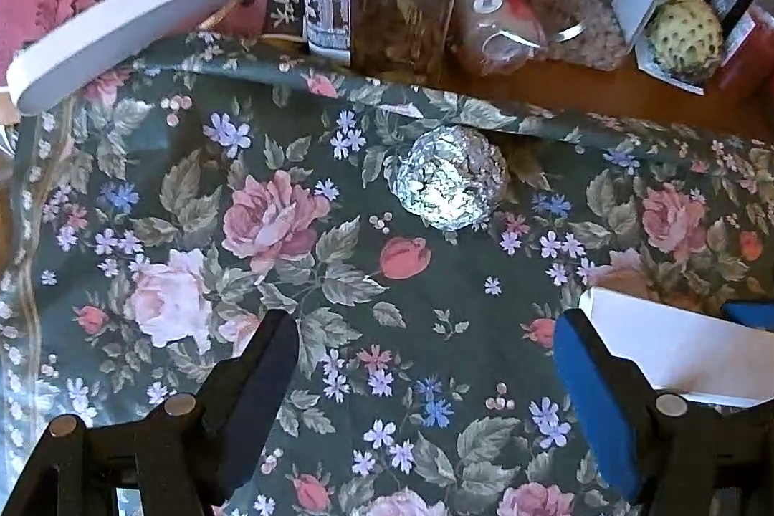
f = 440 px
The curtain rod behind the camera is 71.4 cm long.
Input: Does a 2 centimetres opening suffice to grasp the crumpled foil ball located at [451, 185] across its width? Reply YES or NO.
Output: NO
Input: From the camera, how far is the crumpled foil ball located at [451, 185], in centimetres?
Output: 22.3 centimetres
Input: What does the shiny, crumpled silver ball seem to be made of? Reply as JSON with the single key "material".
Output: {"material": "aluminum foil"}
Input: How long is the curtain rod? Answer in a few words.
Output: 71.4 cm
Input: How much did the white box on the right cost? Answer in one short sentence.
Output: I can't tell what the box cost from this photo.
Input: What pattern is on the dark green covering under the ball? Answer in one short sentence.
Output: It has a floral print with pink roses, small blue and purple flowers, and green leaves.
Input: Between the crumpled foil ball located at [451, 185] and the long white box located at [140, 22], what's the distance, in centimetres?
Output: 19.8 centimetres
